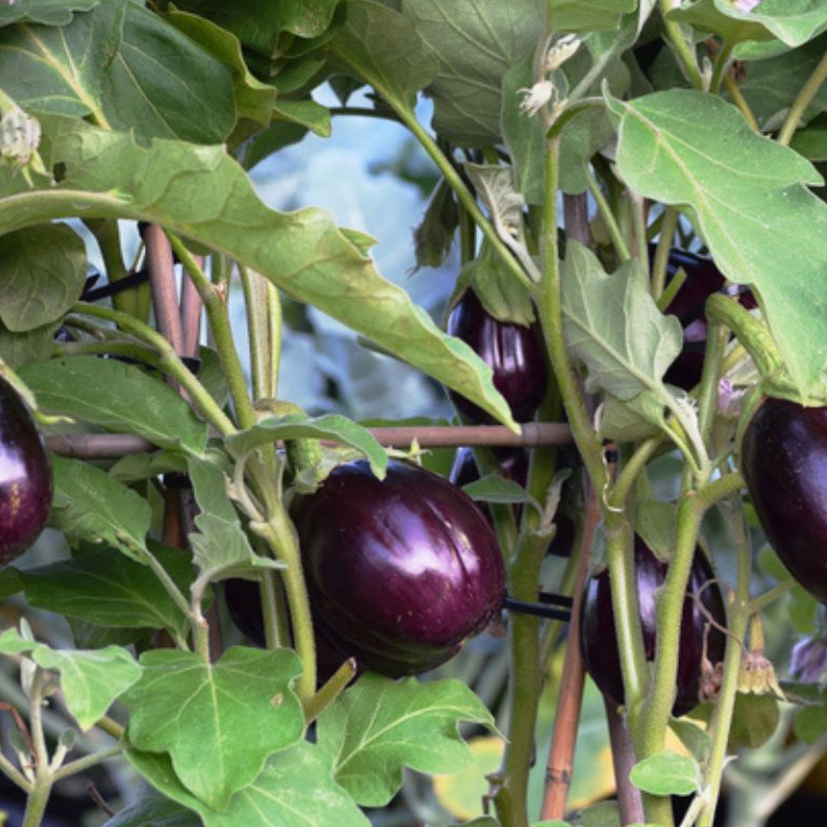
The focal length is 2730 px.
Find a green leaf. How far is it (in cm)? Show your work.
Pixel: (264, 243)
Edges: (52, 123), (506, 407)
Apparent size = √((506 - 52)² + (407 - 123)²) = 536 px
Actual size ≈ 21.4 cm
Depth = focal length × actual size / apparent size = 2730 × 21.4 / 536 = 109.0 cm
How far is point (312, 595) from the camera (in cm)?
126.4
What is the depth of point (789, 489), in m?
1.22
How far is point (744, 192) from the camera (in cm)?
115.8
